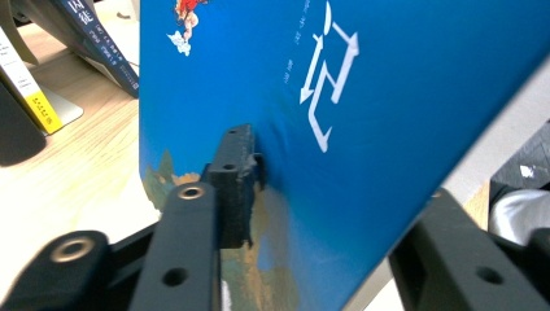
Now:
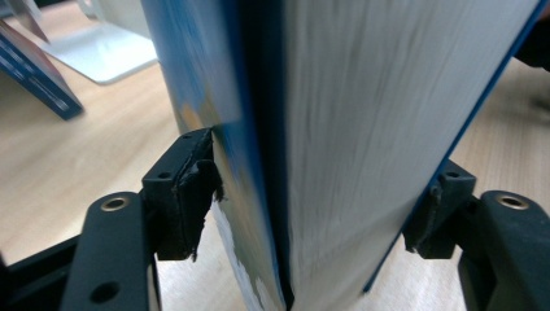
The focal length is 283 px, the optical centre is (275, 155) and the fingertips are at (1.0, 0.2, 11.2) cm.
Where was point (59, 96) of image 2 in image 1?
[135, 80]
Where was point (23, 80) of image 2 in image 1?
[113, 66]
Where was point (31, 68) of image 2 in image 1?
[121, 58]
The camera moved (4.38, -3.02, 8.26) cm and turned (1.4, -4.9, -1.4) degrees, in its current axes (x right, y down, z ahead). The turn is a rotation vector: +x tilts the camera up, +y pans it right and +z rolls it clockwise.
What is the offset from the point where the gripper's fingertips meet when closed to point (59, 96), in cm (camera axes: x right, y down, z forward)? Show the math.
Match in image 1: (135, 80)
Lens distortion: small
Without the rotation = (135, 80) rotated by (-1.4, 4.9, 1.4) degrees = (166, 87)
Parallax in x = 166 - 59 = 107 px
Pixels from centre = 166 - 275 = -109 px
Depth = (focal length * move right - pixels from centre * move ahead) / parallax = (283 * 4.38 - (-109) * 8.26) / 107 = (1239.54 - (-900.34)) / 107 = 2139.88 / 107 = 20.0 cm
Right of the camera ~ -15.5 cm
Down from the camera ~ -4.3 cm
Offset = (right, down, depth) - fingertips = (-15.5, -4.3, 20.0) - (1.0, 0.2, 11.2) = (-16.5, -4.5, 8.8) cm
Between the fingers? no
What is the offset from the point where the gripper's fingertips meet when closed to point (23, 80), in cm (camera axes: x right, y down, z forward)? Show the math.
Match in image 1: (113, 66)
Lens distortion: small
Without the rotation = (113, 66) rotated by (-1.4, 4.9, 1.4) degrees = (147, 74)
Parallax in x = 147 - 23 = 124 px
Pixels from centre = 147 - 275 = -128 px
Depth = (focal length * move right - pixels from centre * move ahead) / parallax = (283 * 4.38 - (-128) * 8.26) / 124 = (1239.54 - (-1057.28)) / 124 = 2296.82 / 124 = 18.5 cm
Right of the camera ~ -16.6 cm
Down from the camera ~ -5.0 cm
Offset = (right, down, depth) - fingertips = (-16.6, -5.0, 18.5) - (1.0, 0.2, 11.2) = (-17.6, -5.2, 7.3) cm
Between the fingers? no
